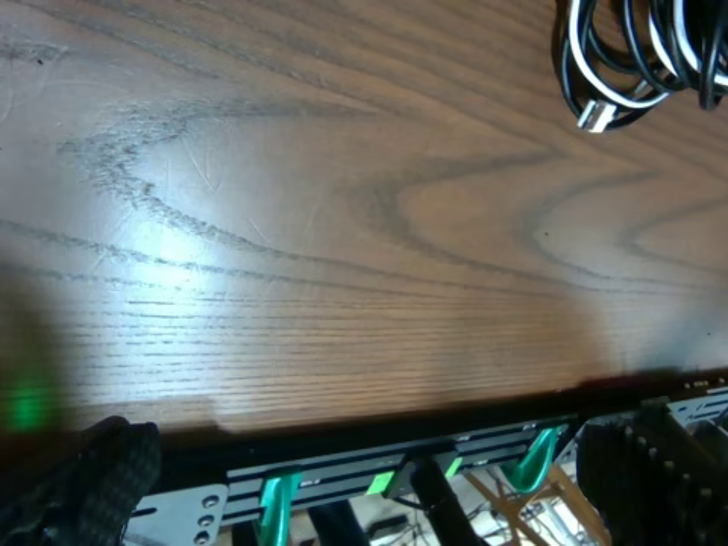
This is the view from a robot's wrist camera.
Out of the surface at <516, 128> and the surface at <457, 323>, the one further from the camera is the surface at <457, 323>.
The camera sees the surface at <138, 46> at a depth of 15.6cm.
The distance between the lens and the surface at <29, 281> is 18.9cm.
